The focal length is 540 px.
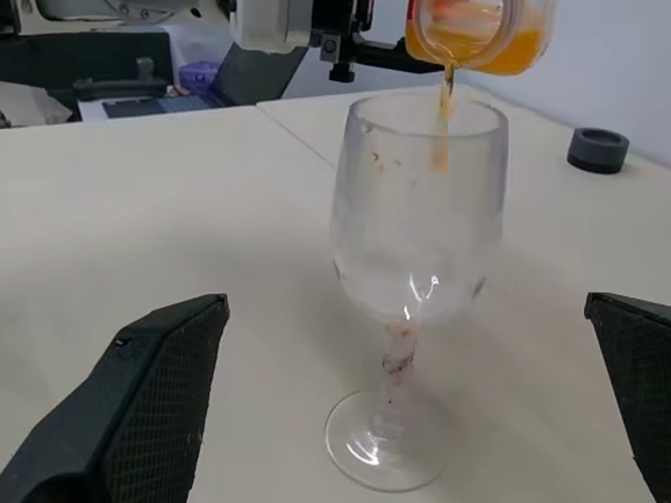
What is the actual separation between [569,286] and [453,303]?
0.745 ft

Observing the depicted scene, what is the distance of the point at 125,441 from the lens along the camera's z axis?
2.46 inches

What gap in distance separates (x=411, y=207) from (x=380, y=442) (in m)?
0.141

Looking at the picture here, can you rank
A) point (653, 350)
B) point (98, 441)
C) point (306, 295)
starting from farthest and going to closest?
point (306, 295)
point (653, 350)
point (98, 441)

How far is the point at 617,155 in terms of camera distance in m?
0.599

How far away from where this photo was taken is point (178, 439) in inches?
3.00

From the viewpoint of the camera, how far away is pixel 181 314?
85 mm

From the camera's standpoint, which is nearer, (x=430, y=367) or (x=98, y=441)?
(x=98, y=441)

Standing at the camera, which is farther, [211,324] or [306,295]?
[306,295]

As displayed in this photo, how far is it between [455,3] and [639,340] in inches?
6.71

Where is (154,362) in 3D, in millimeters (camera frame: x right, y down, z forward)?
(-24, 15, 71)

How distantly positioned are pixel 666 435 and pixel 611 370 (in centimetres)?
1.8

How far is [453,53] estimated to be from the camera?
220mm

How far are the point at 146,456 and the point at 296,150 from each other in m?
0.587

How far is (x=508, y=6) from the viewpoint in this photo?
20.6 centimetres

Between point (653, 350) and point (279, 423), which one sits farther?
point (279, 423)

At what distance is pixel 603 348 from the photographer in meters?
0.096

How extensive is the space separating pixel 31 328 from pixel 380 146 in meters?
0.273

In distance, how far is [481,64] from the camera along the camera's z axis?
0.727ft

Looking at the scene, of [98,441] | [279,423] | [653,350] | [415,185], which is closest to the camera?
[98,441]

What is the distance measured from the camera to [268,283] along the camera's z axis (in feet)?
1.296

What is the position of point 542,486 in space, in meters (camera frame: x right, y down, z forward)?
(0.103, 0.116, 0.258)

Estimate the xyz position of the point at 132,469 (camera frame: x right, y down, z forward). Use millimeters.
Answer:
(-24, 26, 63)
